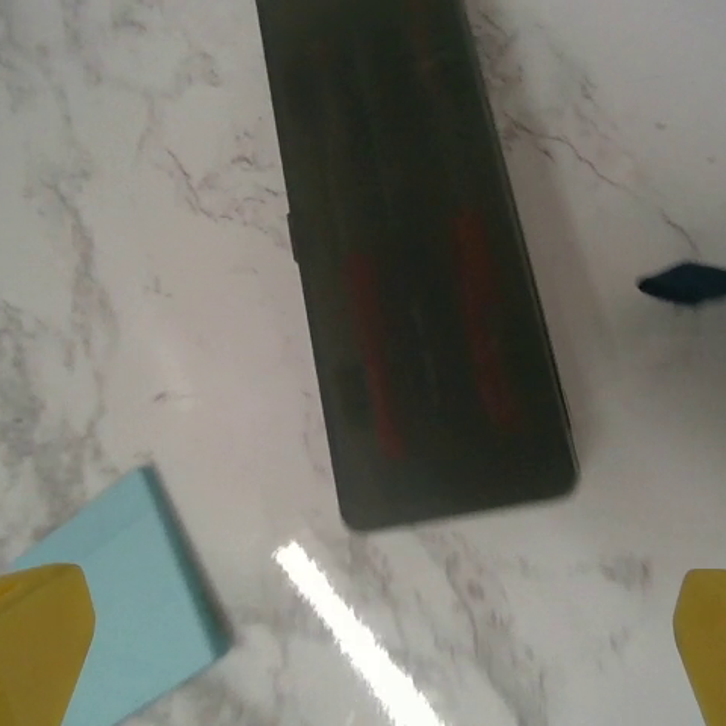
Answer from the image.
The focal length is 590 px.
the dark strap less than 0.06m from the end effector fingertips
Write 1 for yes and 0 for no. 0
